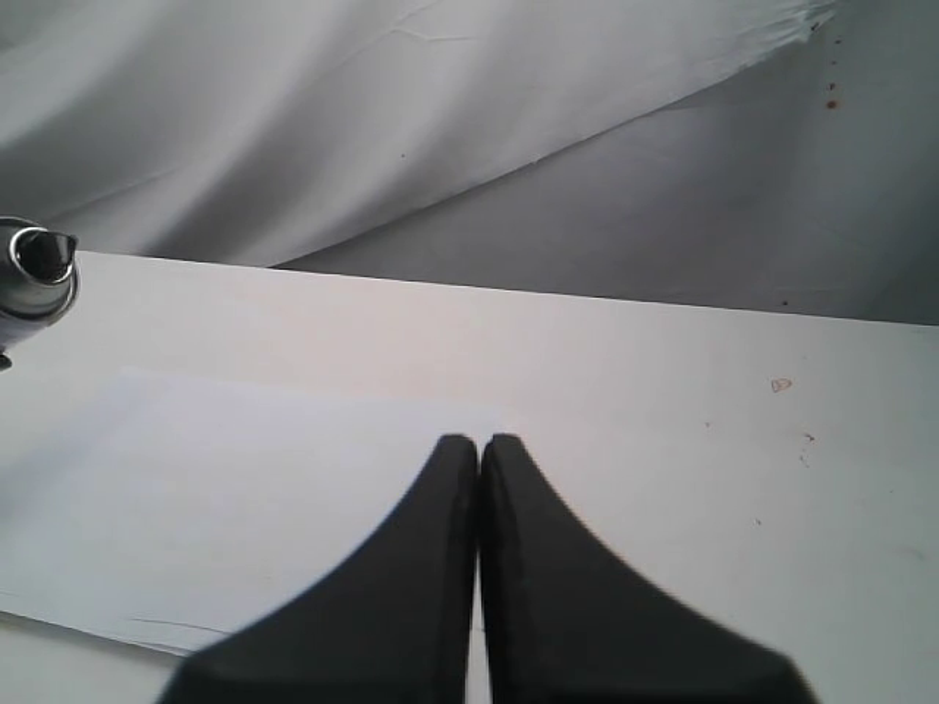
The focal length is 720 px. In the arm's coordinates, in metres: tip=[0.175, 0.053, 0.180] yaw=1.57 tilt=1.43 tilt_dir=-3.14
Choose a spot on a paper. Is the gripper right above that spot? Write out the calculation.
Paper: pixel (220, 486)
Where the gripper would land: below the image
Offset right in the image ≈ -0.159 m
Offset up in the image ≈ 0.258 m
Image right, in the arm's axes = (cos(yaw), sin(yaw)) = (cos(1.57), sin(1.57)) = (0.001, 1.000)
Image up, in the arm's axes = (-sin(yaw), cos(yaw)) = (-1.000, 0.001)
Move = offset right · image right + offset up · image up = -0.159 · (0.001, 1.000) + 0.258 · (-1.000, 0.001) = (-0.258, -0.159) m
Target = tip + move = (0.175, 0.053) + (-0.258, -0.159) = (-0.083, -0.106) m
Length of the move = √((-0.258)² + (-0.159)²) = 0.303 m
Lined up (within 0.02 m)? 0.303 ≥ 0.02, so no
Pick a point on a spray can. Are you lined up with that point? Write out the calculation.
Spray can: pixel (34, 269)
Where the gripper would land: below the image
Offset right in the image ≈ -0.218 m
Offset up in the image ≈ 0.247 m
Image right, in the arm's axes = (cos(yaw), sin(yaw)) = (cos(1.57), sin(1.57)) = (0.001, 1.000)
Image up, in the arm's axes = (-sin(yaw), cos(yaw)) = (-1.000, 0.001)
Move = offset right · image right + offset up · image up = -0.218 · (0.001, 1.000) + 0.247 · (-1.000, 0.001) = (-0.247, -0.218) m
Target = tip + move = (0.175, 0.053) + (-0.247, -0.218) = (-0.072, -0.165) m
Length of the move = √((-0.247)² + (-0.218)²) = 0.329 m
Lined up (within 0.02 m)? 0.329 ≥ 0.02, so no
